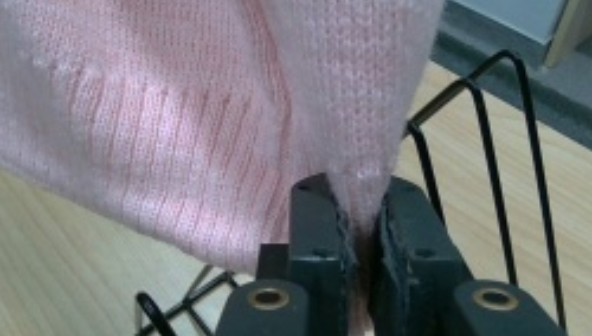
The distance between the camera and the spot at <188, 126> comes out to 14.0 cm.
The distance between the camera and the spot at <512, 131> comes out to 41.4 cm.
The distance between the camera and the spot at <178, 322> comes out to 31.1 cm.
